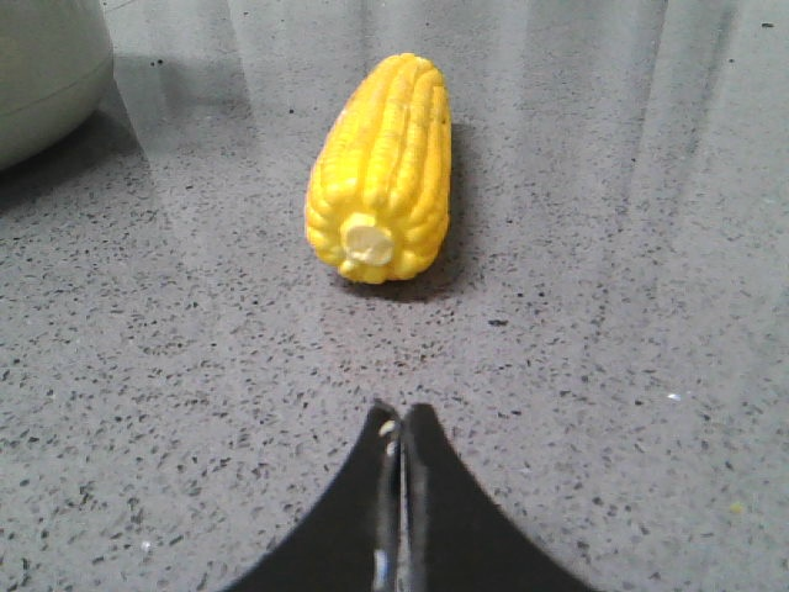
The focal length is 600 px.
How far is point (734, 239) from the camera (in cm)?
24.1
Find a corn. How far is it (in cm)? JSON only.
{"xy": [376, 209], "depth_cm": 19.2}
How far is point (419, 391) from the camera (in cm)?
18.2
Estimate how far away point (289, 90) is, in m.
0.390
